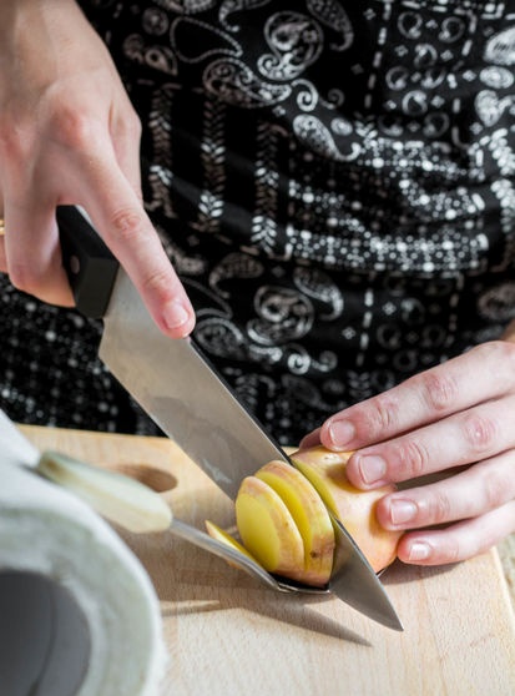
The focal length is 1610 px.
* **range to the chef's knife located at <191, 393> (centimeters):** 69
* **range to the black knife handle located at <86, 262> (centimeters):** 69
